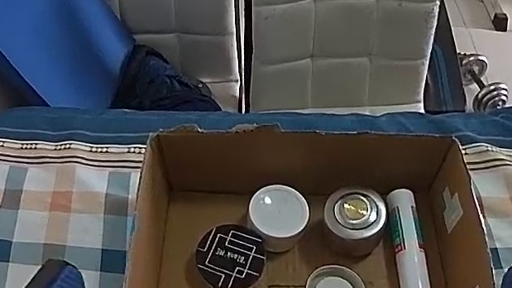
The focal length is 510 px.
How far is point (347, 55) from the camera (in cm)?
103.9
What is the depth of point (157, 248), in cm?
51.4
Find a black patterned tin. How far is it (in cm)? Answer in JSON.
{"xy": [228, 257], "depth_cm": 50.6}
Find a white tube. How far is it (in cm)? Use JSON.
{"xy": [407, 246], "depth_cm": 52.4}
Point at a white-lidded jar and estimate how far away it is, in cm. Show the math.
Pixel: (279, 213)
Opposite edges: (255, 193), (299, 237)
Size in the image = sqrt((299 - 255)**2 + (237 - 193)**2) = 62 px
Physical size ~ 6.8 cm
Depth = focal length * physical size / size in the image = 510 * 6.8 / 62 = 55.9 cm
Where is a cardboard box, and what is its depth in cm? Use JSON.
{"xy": [476, 280], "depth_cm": 45.8}
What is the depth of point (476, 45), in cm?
195.7
